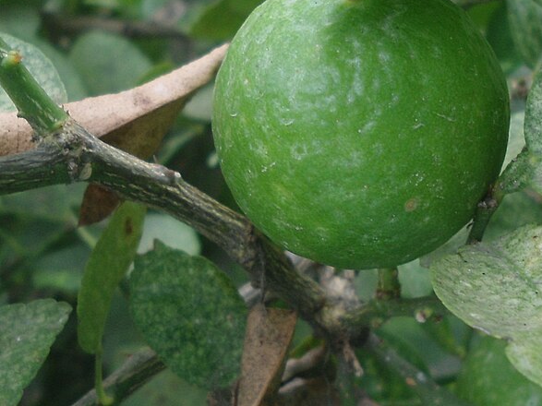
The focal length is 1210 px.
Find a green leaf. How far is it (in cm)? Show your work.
Location: (106, 272)
Endpoints: (80, 346), (130, 202)
Size in the image = √((130 − 80)² + (346 − 202)²) = 152 px
True size ≈ 2.9 cm
Depth = focal length × true size / size in the image = 1210 × 2.9 / 152 = 23.1 cm
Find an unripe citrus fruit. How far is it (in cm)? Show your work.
Location: (359, 121)
Endpoints: (215, 99), (506, 140)
Size in the image = √((506 − 215)² + (140 − 99)²) = 294 px
True size ≈ 4.7 cm
Depth = focal length × true size / size in the image = 1210 × 4.7 / 294 = 19.3 cm
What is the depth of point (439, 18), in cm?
19.8
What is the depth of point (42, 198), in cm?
30.1
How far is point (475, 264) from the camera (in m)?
0.20
